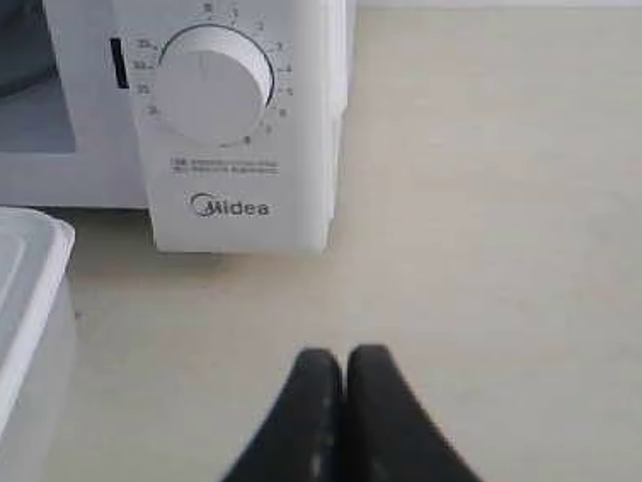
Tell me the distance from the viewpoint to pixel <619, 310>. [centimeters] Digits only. 38.9
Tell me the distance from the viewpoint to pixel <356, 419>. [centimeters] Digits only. 9.8
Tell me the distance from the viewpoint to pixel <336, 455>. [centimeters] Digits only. 9.5
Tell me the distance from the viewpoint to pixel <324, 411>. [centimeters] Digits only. 9.8
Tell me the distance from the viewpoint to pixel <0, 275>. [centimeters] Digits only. 33.0
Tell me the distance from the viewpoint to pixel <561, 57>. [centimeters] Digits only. 59.9
